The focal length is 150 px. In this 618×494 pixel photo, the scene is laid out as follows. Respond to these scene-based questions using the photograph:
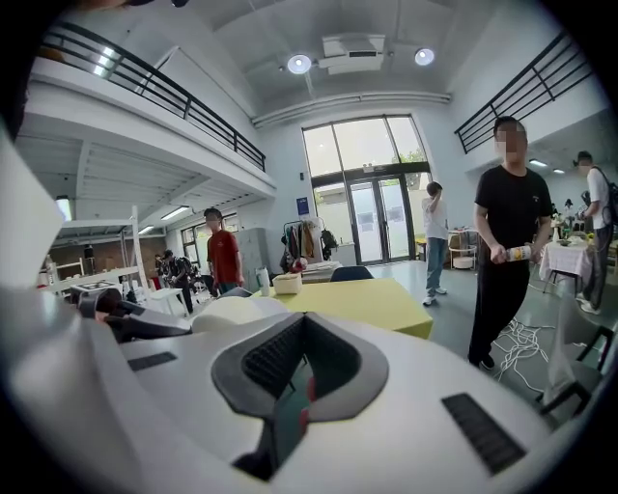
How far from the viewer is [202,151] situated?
162.8cm

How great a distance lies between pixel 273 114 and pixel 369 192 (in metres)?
3.524

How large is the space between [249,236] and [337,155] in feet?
11.075

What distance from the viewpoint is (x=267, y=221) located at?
407.8cm

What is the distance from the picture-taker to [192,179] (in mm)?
2222

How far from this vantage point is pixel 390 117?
3.303 metres

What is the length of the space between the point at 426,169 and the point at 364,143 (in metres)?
1.950

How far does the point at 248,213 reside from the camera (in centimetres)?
418.0

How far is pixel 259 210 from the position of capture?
4.103 meters

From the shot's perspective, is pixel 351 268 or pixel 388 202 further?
pixel 388 202

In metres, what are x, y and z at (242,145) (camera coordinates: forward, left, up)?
(2.946, 1.560, 2.371)

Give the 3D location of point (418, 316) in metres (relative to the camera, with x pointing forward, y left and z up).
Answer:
(0.536, -0.511, -0.339)

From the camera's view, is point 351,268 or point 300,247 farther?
point 300,247

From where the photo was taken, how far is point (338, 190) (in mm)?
3894

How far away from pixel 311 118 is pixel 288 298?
4.855 meters

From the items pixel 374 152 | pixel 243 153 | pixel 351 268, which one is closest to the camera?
pixel 351 268

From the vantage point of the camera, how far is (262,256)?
3.827 metres

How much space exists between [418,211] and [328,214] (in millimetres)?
2552

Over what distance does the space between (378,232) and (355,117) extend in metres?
3.586

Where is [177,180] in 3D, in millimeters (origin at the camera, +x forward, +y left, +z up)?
(2133, 2531, 1219)

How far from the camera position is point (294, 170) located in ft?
12.497

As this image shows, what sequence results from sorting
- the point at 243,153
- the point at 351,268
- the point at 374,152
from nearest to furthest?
the point at 351,268 → the point at 243,153 → the point at 374,152
